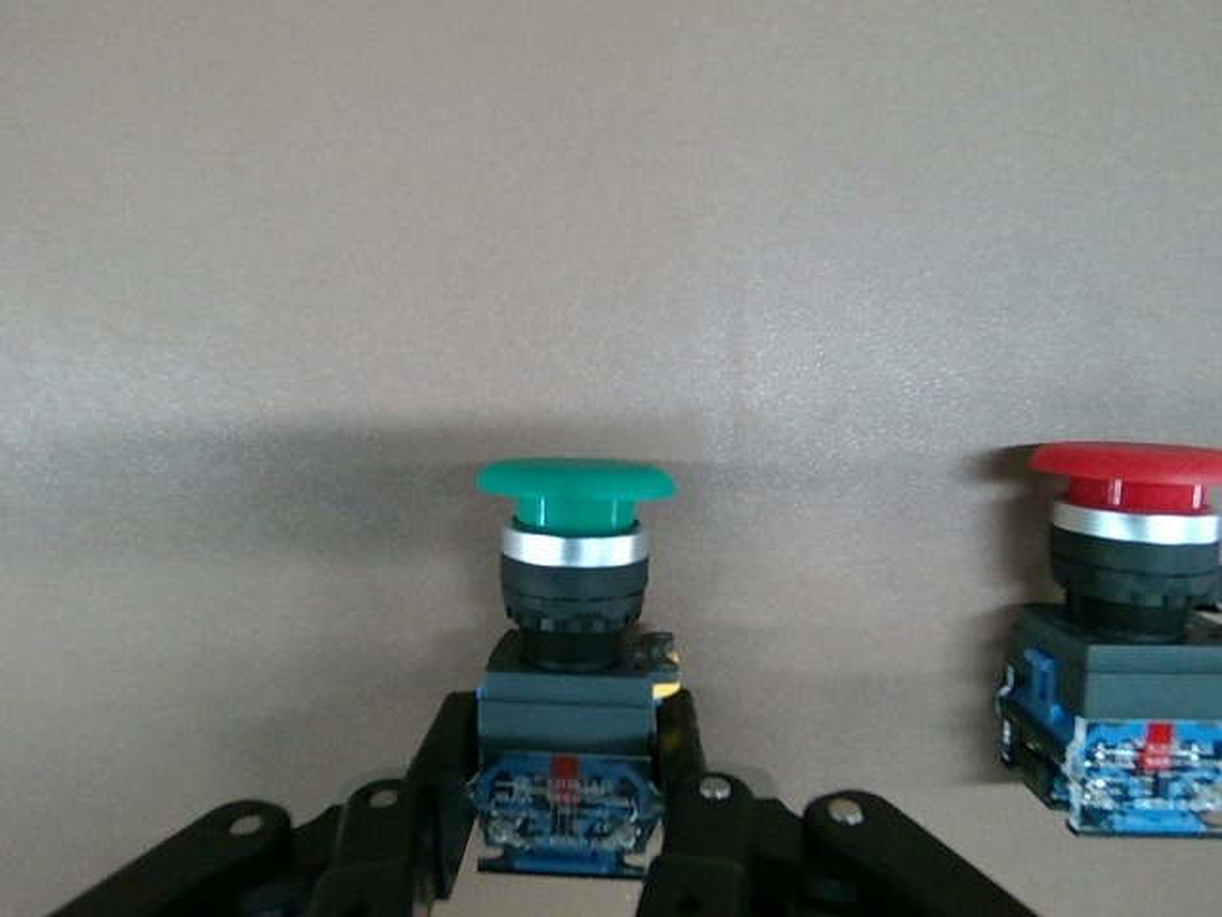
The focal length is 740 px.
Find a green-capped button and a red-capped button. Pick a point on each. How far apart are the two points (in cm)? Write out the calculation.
Green-capped button: at (579, 497), depth ≈ 13.9 cm
Red-capped button: at (1114, 476), depth ≈ 14.5 cm
Offset in the image plane ≈ 10.5 cm
Depth offset = 14.5 - 13.9 = 0.6 cm
Straight-line distance = sqrt(offset in the image plane^2 + depth offset^2) = sqrt(10.5^2 + 0.6^2) = 10.5 cm
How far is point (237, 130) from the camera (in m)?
0.166
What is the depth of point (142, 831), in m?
0.175
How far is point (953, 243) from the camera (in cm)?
16.7
